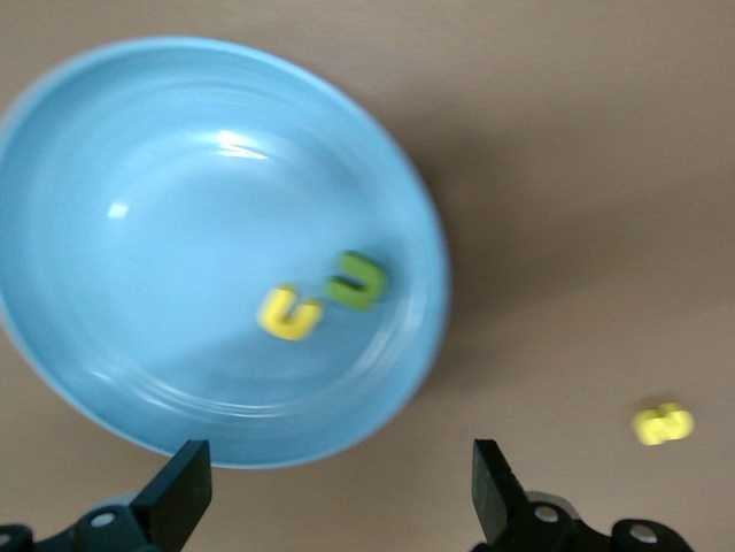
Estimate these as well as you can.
Input: Which side would I find the blue plate at pixel (x=185, y=177) on relative to my fingers, left or right?
Output: left
Input: Along the direction of approach, how far does the blue plate at pixel (x=185, y=177) lie ahead of the tips?
Output: 36 mm
Input: Based on the wrist camera, what up or down move of the end effector aligns it with the blue plate at pixel (x=185, y=177)?
Output: up: 104 mm
